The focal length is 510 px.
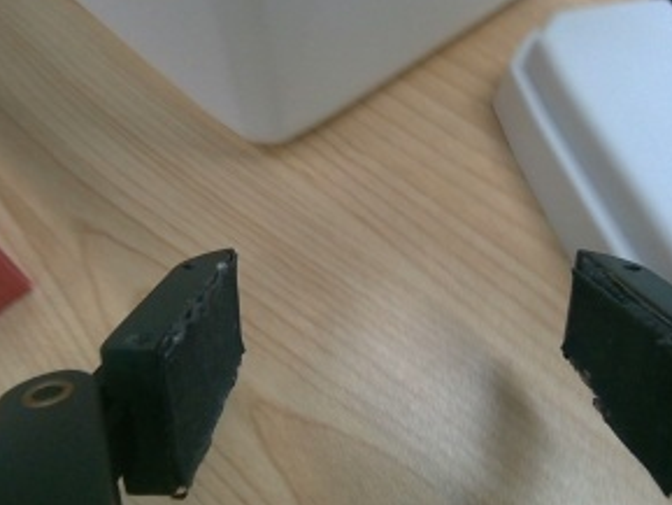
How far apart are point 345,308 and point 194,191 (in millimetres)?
59

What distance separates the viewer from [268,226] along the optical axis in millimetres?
145

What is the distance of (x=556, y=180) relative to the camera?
0.14 metres

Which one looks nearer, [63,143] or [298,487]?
[298,487]

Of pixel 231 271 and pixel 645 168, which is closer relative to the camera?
pixel 231 271

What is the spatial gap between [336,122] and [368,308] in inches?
2.66

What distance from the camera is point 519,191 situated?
0.491ft

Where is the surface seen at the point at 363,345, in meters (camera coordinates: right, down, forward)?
(0.007, 0.023, 0.125)

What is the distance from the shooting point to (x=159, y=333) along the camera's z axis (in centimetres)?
6.7

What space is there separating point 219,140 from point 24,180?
5.9cm

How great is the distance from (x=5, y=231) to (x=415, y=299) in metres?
0.12

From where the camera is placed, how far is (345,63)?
0.14m

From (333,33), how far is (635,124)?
0.269 ft

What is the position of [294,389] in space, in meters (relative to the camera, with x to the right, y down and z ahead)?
(-0.010, 0.032, 0.120)

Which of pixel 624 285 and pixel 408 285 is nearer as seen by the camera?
pixel 624 285

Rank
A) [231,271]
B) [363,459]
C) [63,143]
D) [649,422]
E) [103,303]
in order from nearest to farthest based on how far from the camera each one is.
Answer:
1. [649,422]
2. [231,271]
3. [363,459]
4. [103,303]
5. [63,143]

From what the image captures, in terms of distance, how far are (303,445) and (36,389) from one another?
0.06 metres

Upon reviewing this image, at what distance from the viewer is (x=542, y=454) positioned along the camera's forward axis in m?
0.11

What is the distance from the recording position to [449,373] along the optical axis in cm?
12.1

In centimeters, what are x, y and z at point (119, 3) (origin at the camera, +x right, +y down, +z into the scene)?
(-6.8, -7.9, 16.2)

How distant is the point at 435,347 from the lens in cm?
12.4

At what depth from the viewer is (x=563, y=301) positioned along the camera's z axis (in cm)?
13.0

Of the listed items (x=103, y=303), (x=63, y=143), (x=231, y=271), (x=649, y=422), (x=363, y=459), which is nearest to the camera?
(x=649, y=422)
